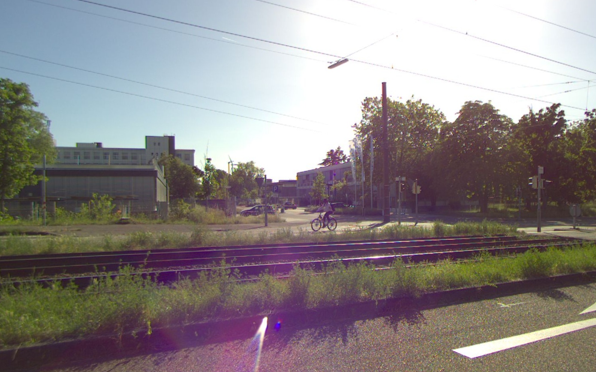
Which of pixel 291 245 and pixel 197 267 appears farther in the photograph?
pixel 291 245

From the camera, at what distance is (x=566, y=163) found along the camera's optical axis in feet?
143

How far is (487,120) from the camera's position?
1821 inches

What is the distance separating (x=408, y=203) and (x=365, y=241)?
1674 inches

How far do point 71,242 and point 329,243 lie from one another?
23.9ft

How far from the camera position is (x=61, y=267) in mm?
8653

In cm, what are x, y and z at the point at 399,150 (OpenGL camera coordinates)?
(1505, 509, -6184)

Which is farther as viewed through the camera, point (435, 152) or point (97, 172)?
point (435, 152)

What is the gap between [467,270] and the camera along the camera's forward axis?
6919 mm

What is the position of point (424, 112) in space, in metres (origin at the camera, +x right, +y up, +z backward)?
(18.62, 10.38, -61.12)

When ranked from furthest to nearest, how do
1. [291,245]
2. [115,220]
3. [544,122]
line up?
[544,122] → [115,220] → [291,245]

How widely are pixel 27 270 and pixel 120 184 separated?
3818 cm

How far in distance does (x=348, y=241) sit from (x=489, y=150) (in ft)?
119

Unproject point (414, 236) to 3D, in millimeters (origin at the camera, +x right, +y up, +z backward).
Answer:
(4496, -1877, -15985)

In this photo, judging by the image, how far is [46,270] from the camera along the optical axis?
27.8ft

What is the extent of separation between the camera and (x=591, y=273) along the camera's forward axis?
792 cm

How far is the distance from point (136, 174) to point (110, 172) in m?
2.39

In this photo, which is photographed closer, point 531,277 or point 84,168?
point 531,277

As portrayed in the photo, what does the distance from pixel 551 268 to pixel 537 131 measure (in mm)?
43734

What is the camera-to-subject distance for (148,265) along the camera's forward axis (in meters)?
8.72

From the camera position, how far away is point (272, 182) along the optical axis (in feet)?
119

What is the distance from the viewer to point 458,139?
46.2m

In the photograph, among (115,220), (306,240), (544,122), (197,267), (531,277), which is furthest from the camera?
(544,122)
